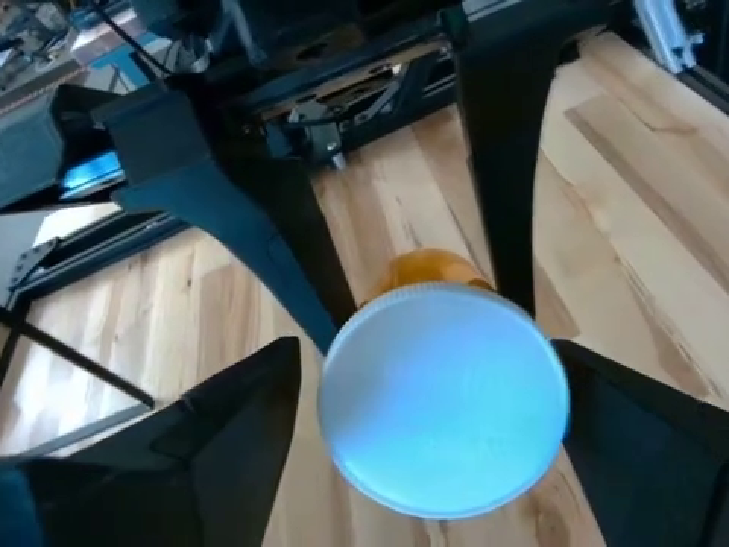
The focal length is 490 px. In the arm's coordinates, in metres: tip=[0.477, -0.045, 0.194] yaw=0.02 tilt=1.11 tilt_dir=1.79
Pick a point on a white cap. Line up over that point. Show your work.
White cap: pixel (442, 398)
Where the gripper would land: below the image
Error right in the image ≈ 0.006 m
Error up in the image ≈ -0.017 m (measured parallel to the ground, though from here the point appears above the landing spot)
Image right, in the arm's axes = (cos(yaw), sin(yaw)) = (cos(0.02), sin(0.02)) = (1.000, 0.020)
Image up, in the arm's axes = (-sin(yaw), cos(yaw)) = (-0.020, 1.000)
Move = error right × image right + error up × image up = 0.006 × (1.000, 0.020) + (-0.017) × (-0.020, 1.000) = (0.006, -0.017) m
Target = tip + move = (0.477, -0.045) + (0.006, -0.017) = (0.483, -0.062) m
Distance to move = √(0.006² + (-0.017)²) = 0.018 m
Already lined up (within 0.02 m)? 0.018 < 0.02, so yes
